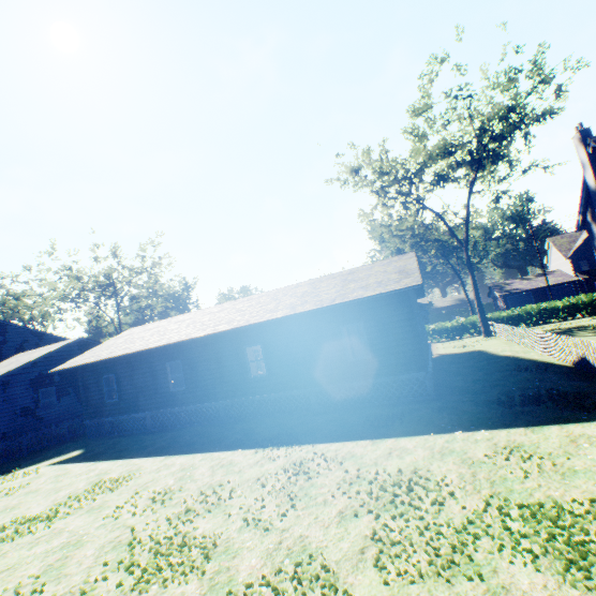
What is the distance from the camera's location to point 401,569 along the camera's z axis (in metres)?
4.91

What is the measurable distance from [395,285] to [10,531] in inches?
559

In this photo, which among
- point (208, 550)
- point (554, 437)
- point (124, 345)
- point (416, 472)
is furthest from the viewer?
point (124, 345)

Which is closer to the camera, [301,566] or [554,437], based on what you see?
[301,566]

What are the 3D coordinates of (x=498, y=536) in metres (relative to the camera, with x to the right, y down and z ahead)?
(2.92, 3.49, 5.15)

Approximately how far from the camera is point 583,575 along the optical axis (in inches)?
167

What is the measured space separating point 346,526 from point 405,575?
1.56 m

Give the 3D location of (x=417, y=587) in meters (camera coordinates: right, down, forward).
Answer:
(1.54, 3.77, 4.53)

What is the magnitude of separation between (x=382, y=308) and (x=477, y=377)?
229 inches

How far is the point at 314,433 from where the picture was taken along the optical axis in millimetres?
12339

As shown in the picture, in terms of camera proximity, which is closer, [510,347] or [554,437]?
[554,437]

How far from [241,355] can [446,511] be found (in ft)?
40.1

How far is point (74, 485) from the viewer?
38.7ft

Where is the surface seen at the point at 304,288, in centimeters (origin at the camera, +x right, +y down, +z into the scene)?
(34, -47, 1911)

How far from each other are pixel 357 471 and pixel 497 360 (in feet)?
47.5

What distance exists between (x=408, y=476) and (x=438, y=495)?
1084 millimetres

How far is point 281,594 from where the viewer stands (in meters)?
4.84

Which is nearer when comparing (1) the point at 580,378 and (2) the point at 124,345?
(1) the point at 580,378

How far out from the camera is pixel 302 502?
24.3 ft

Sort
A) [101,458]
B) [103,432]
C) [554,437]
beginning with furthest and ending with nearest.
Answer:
1. [103,432]
2. [101,458]
3. [554,437]

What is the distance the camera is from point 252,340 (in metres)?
16.8

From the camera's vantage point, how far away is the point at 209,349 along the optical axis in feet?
58.1

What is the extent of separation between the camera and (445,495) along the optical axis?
21.7 feet
